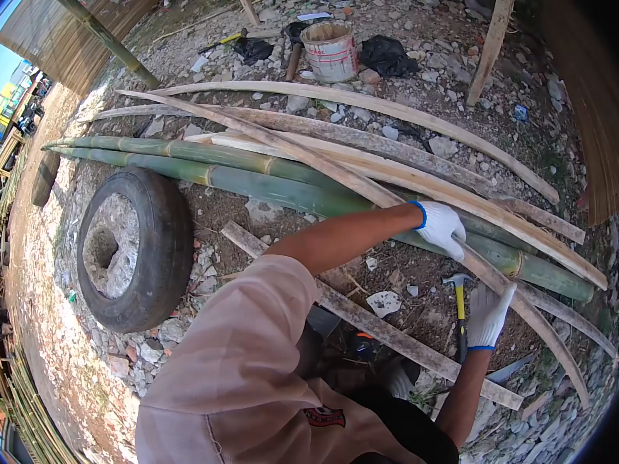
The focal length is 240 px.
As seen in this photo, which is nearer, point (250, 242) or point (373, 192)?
point (373, 192)

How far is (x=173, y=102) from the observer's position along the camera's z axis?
0.711m

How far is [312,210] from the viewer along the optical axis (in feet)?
1.875

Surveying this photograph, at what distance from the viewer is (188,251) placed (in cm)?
66.8

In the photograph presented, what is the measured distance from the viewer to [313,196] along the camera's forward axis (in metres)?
0.573

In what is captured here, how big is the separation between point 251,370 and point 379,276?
514mm

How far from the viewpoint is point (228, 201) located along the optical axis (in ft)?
2.374

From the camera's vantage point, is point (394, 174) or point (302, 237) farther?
point (394, 174)

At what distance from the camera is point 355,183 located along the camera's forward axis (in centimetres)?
49.0

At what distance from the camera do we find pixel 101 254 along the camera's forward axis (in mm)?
625

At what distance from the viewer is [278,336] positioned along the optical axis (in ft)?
0.582

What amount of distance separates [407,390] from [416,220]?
1.491 feet

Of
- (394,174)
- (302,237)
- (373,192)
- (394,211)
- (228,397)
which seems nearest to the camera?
(228,397)

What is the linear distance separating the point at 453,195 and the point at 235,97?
844 mm

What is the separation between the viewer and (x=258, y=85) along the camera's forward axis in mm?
734

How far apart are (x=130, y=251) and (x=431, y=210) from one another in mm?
798

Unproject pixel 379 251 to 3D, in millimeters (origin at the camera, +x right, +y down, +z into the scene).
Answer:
(183, 52, 606)

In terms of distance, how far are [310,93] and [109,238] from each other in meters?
0.930

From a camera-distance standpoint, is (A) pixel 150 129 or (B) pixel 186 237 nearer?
(B) pixel 186 237

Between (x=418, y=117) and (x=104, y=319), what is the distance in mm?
1198

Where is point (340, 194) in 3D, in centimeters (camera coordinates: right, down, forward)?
(7.6, -9.0, 56.7)

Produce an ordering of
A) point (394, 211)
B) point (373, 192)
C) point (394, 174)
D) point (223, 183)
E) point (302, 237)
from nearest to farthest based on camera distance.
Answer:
point (302, 237) < point (394, 211) < point (373, 192) < point (394, 174) < point (223, 183)

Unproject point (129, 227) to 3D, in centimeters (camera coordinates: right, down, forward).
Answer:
(-56.1, -1.1, 59.1)
